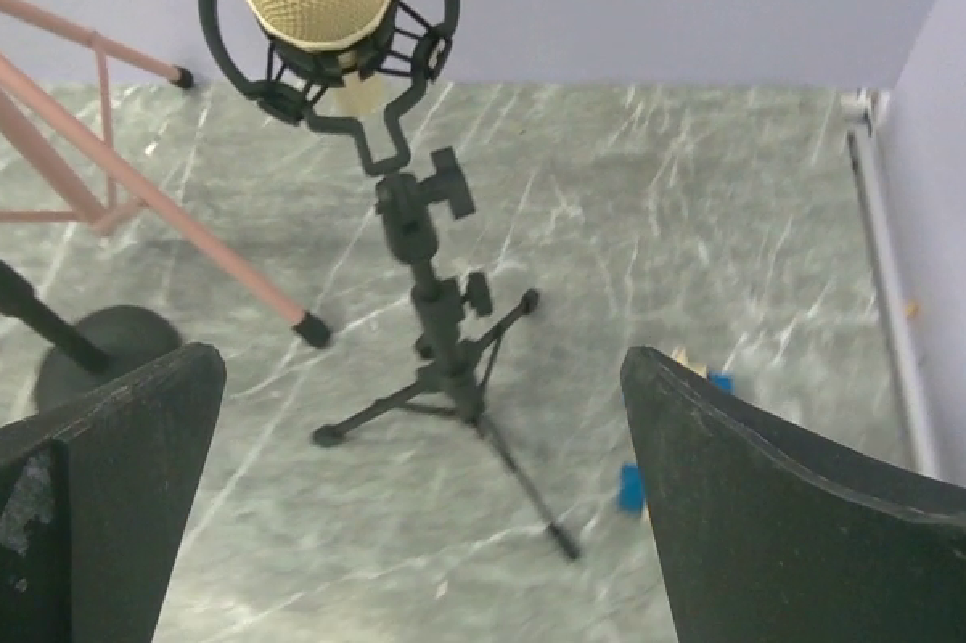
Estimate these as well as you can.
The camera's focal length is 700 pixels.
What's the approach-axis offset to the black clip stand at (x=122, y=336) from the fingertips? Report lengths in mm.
212 millimeters
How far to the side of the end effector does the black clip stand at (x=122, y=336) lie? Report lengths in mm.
235 millimeters to the left
